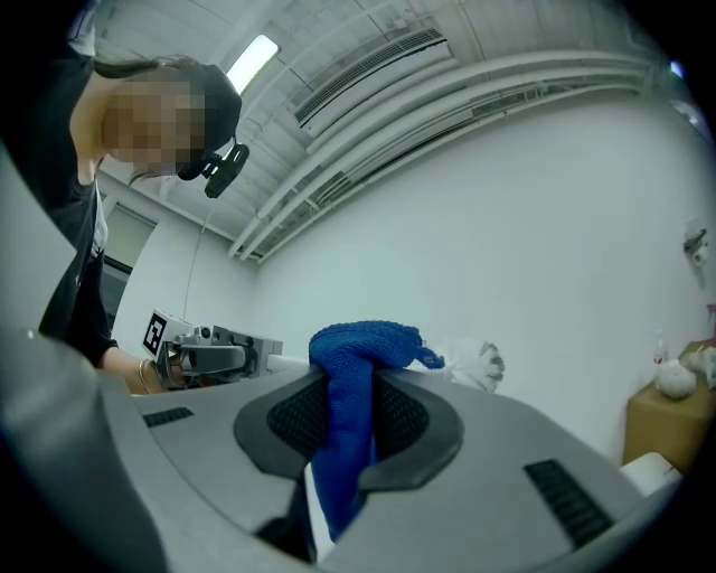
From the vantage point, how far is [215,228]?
70.16 inches

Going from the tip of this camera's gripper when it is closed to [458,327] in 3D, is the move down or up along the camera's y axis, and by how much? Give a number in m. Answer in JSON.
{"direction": "down", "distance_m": 0.154}

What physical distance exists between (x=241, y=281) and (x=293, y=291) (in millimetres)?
1124

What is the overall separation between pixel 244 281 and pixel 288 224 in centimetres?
101.3

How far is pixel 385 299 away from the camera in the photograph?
96.8 centimetres

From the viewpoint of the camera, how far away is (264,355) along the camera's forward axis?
183 millimetres

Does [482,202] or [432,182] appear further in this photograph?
[432,182]

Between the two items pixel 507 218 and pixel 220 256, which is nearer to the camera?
pixel 507 218

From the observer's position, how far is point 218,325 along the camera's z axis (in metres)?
1.668

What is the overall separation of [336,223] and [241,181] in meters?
1.229

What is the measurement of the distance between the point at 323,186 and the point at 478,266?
1617mm

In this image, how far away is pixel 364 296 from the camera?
1067 mm

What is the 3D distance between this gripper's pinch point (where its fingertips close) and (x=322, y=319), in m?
1.150

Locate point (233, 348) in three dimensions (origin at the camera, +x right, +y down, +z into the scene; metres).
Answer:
(-0.146, 0.079, 0.167)

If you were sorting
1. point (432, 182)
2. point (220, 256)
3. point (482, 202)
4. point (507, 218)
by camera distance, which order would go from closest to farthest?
1. point (507, 218)
2. point (482, 202)
3. point (432, 182)
4. point (220, 256)

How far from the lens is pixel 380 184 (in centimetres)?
137.7

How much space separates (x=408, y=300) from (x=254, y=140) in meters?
1.900

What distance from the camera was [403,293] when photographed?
914 millimetres

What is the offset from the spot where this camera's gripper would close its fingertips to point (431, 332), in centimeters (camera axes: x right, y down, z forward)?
(36.7, 19.2, 64.4)

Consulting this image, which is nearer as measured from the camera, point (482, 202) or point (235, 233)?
point (482, 202)

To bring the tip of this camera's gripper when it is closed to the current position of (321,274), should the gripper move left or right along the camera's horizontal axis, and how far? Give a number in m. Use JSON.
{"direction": "left", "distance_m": 0.283}

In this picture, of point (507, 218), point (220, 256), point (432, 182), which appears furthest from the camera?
point (220, 256)

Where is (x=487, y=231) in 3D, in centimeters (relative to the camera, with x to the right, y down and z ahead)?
(68.7, -26.7, 73.5)

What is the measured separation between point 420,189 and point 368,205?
1.472ft

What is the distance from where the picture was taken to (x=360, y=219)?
1358 millimetres

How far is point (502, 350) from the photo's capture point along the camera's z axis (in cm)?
53.6

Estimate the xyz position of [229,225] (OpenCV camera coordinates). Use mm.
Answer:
(-1776, -795, 1988)
